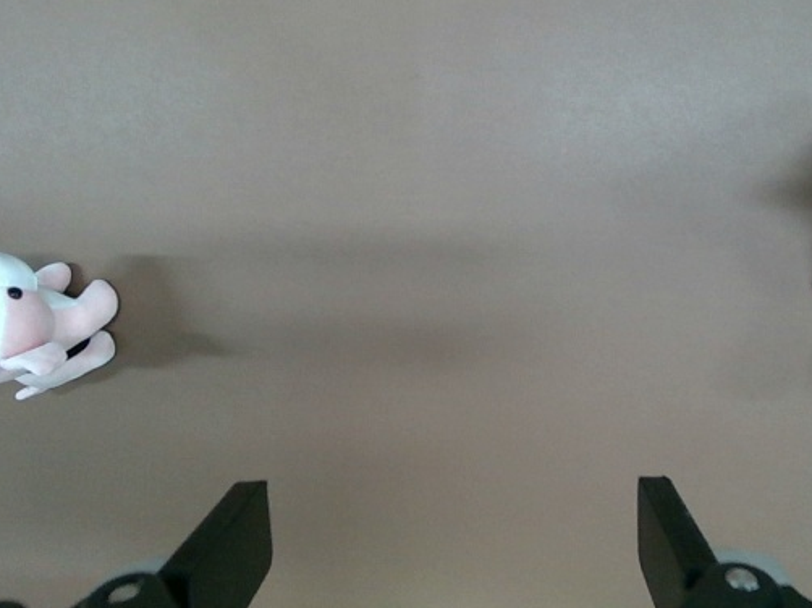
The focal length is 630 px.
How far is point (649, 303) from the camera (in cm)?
62.1
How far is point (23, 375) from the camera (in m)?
0.58
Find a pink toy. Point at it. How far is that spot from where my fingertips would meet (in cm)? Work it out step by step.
Where the fingertips would meet: pixel (454, 489), depth ≈ 16.4 cm
Pink toy: pixel (29, 324), depth ≈ 53.7 cm
Forward = object depth - fingertip depth = 53.7 - 16.4 = 37.3 cm
Right of the fingertips ≈ -39.2 cm
Down from the fingertips ≈ -0.5 cm
Total distance = sqrt(forward^2 + right^2 + down^2) = sqrt(37.3^2 + (-39.2)^2 + (-0.5)^2) = 54.1 cm
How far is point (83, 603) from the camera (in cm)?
10.2
